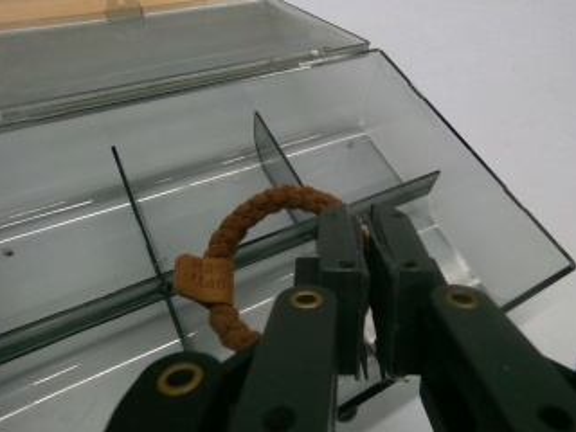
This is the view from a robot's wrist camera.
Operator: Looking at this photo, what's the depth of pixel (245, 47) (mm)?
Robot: 221
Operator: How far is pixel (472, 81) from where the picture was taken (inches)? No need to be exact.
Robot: 10
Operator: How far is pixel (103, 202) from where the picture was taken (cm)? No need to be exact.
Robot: 17
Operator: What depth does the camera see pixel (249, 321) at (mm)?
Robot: 145
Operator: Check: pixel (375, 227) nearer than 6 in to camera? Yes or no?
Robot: yes
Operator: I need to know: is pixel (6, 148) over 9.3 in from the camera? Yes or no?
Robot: no
